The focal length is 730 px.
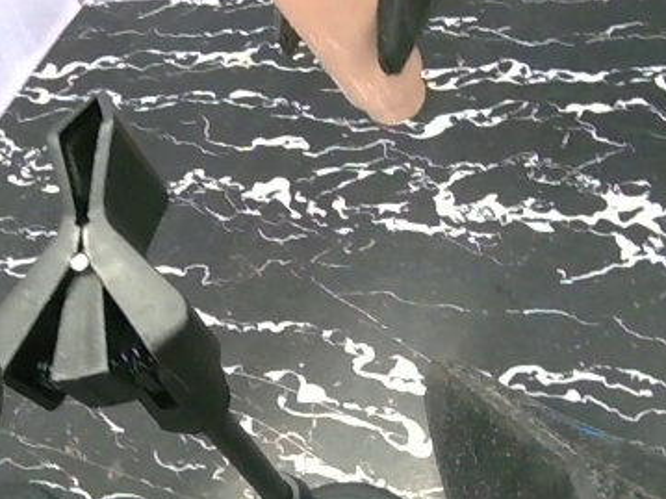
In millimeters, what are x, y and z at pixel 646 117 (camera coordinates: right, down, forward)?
(219, -93, 557)

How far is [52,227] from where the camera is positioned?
2.054 feet

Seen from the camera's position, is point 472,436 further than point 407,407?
No

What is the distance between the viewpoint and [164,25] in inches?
30.78

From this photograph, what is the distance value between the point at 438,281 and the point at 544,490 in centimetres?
41.0

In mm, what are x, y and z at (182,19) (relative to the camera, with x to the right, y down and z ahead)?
(-162, -247, 777)

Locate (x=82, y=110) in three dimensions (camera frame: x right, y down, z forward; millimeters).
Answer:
(-63, -35, 177)

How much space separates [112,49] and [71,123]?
25.87 inches

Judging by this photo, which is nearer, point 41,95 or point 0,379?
point 0,379

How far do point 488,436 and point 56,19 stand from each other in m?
0.84

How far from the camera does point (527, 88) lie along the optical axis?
0.60 metres

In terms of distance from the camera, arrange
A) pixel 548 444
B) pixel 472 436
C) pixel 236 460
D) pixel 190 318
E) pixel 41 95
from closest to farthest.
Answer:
pixel 548 444 → pixel 472 436 → pixel 190 318 → pixel 236 460 → pixel 41 95

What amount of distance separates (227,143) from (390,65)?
1.360 feet

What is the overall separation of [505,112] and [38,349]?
1.618 feet

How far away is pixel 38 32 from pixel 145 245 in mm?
719

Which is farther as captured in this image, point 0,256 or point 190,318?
point 0,256

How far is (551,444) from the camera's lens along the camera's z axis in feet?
0.33

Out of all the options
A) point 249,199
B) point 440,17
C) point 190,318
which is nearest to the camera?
point 190,318

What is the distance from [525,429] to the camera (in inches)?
4.21

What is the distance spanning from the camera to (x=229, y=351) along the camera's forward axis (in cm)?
50.8

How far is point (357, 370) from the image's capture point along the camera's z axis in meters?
0.48

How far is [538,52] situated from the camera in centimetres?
62.2

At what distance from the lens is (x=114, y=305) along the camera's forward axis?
158 millimetres
